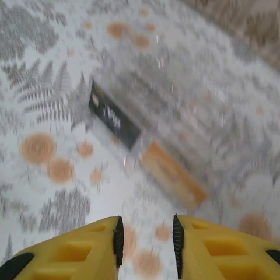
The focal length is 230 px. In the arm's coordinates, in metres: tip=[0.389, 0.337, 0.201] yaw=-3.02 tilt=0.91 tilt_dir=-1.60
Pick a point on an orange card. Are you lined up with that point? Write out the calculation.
Orange card: at (174, 175)
Where the gripper would land if lowered straight down: (117, 242)
Offset right in the picture ≈ 0.059 m
Offset up in the picture ≈ 0.068 m
Picture right, in the arm's axes = (cos(yaw), sin(yaw)) = (cos(-3.02), sin(-3.02)) = (-0.993, -0.121)
Picture up, in the arm's axes = (-sin(yaw), cos(yaw)) = (0.121, -0.993)
Move = offset right × picture right + offset up × picture up = 0.059 × (-0.993, -0.121) + 0.068 × (0.121, -0.993) = (-0.050, -0.075) m
Goal = tip + move = (0.389, 0.337) + (-0.050, -0.075) = (0.339, 0.262) m
Distance to move = √((-0.050)² + (-0.075)²) = 0.090 m
Lined up (within 0.02 m)? 0.090 ≥ 0.02, so no
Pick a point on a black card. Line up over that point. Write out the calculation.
Black card: at (113, 116)
Where the gripper would land if lowered straight down: (117, 242)
Offset right in the picture ≈ -0.013 m
Offset up in the picture ≈ 0.140 m
Picture right, in the arm's axes = (cos(yaw), sin(yaw)) = (cos(-3.02), sin(-3.02)) = (-0.993, -0.121)
Picture up, in the arm's axes = (-sin(yaw), cos(yaw)) = (0.121, -0.993)
Move = offset right × picture right + offset up × picture up = -0.013 × (-0.993, -0.121) + 0.140 × (0.121, -0.993) = (0.030, -0.137) m
Goal = tip + move = (0.389, 0.337) + (0.030, -0.137) = (0.419, 0.200) m
Distance to move = √(0.030² + (-0.137)²) = 0.140 m
Lined up before moving (within 0.02 m)? 0.140 ≥ 0.02, so no
